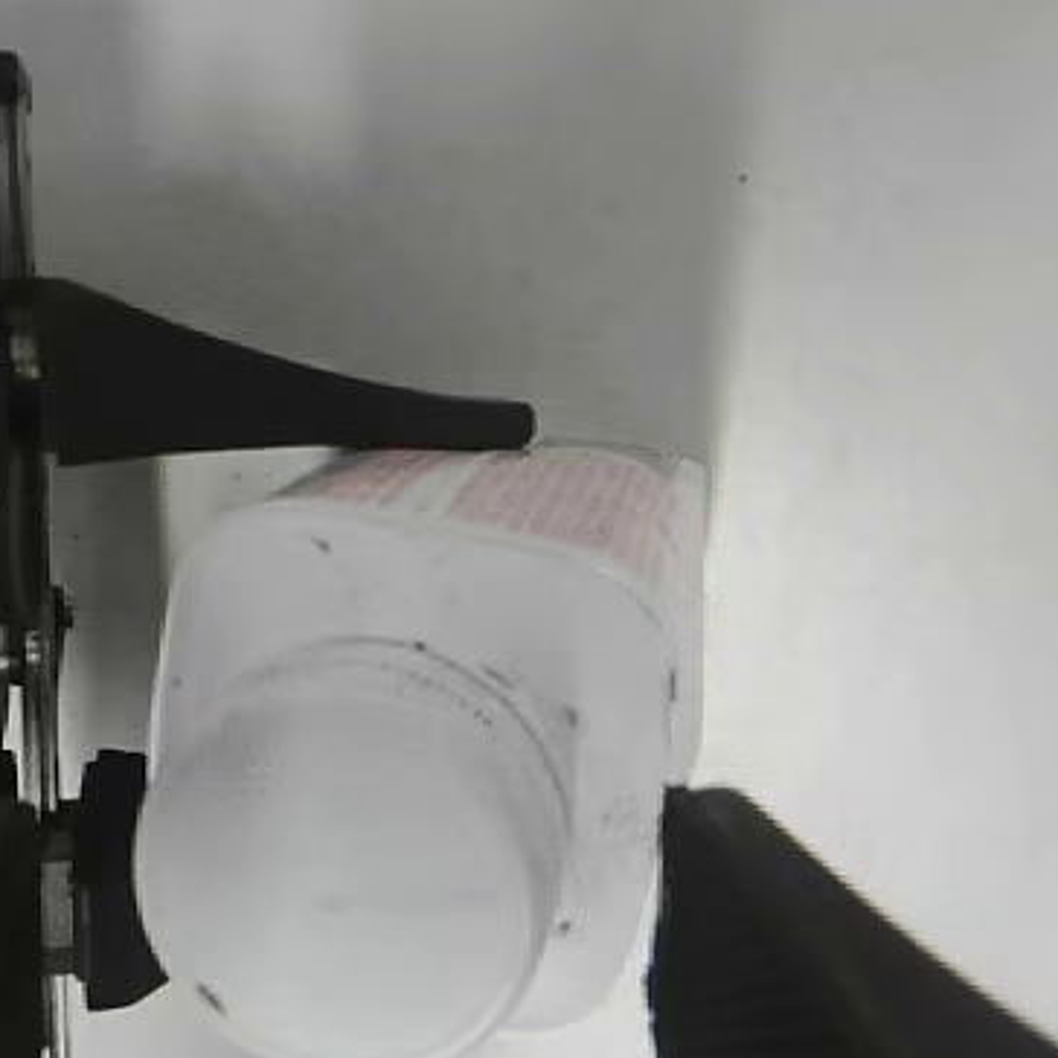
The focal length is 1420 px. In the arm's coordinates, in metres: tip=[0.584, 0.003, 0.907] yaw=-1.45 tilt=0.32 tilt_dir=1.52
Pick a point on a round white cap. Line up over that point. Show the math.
Round white cap: pixel (347, 867)
Going straight down, the gripper lands at: (350, 897)
Error right in the picture ≈ 0.001 m
Error up in the picture ≈ 0.005 m
Picture right, in the arm's axes = (cos(yaw), sin(yaw)) = (cos(-1.45), sin(-1.45)) = (0.121, -0.993)
Picture up, in the arm's axes = (-sin(yaw), cos(yaw)) = (0.993, 0.121)
Move = error right × picture right + error up × picture up = 0.001 × (0.121, -0.993) + 0.005 × (0.993, 0.121) = (0.005, 0.000) m
Target = tip + move = (0.584, 0.003) + (0.005, 0.000) = (0.589, 0.003) m
Length of the move = √(0.005² + 0.000²) = 0.005 m
Lined up before moving (within 0.02 m)? 0.005 < 0.02, so yes
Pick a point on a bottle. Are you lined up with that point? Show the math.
Bottle: pixel (425, 710)
Going straight down, the gripper lands at: (350, 897)
Error right in the picture ≈ 0.005 m
Error up in the picture ≈ 0.017 m
Picture right, in the arm's axes = (cos(yaw), sin(yaw)) = (cos(-1.45), sin(-1.45)) = (0.121, -0.993)
Picture up, in the arm's axes = (-sin(yaw), cos(yaw)) = (0.993, 0.121)
Move = error right × picture right + error up × picture up = 0.005 × (0.121, -0.993) + 0.017 × (0.993, 0.121) = (0.017, -0.003) m
Target = tip + move = (0.584, 0.003) + (0.017, -0.003) = (0.601, 0.000) m
Length of the move = √(0.017² + (-0.003)²) = 0.017 m
Lined up (within 0.02 m)? 0.017 < 0.02, so yes
